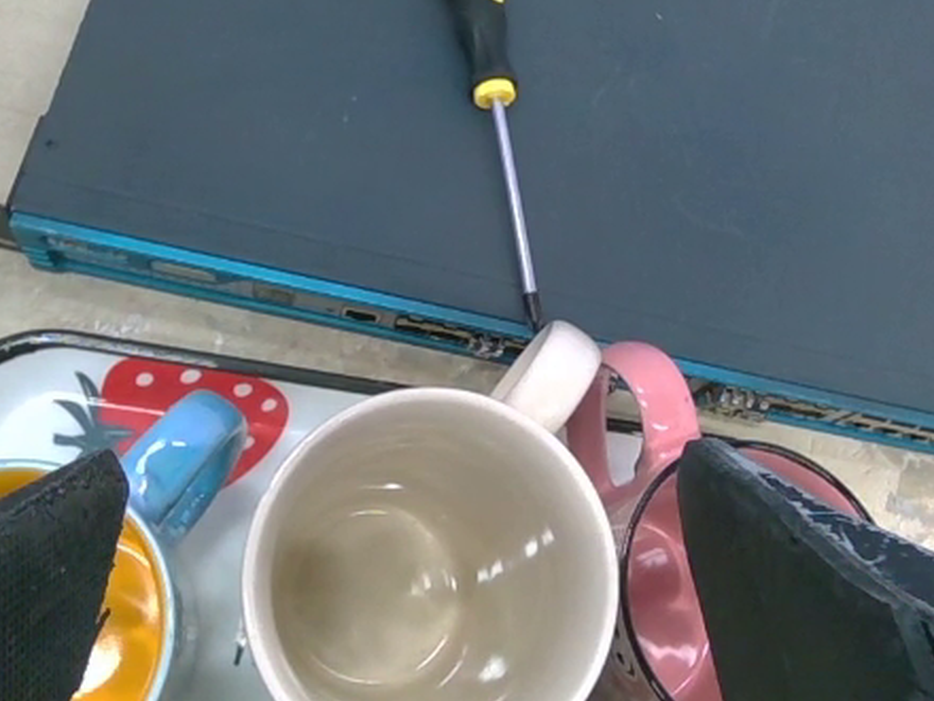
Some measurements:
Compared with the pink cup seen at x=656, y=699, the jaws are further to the left in the image.
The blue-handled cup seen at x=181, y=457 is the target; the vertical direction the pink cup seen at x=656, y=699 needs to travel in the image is up.
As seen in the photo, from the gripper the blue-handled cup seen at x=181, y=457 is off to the left.
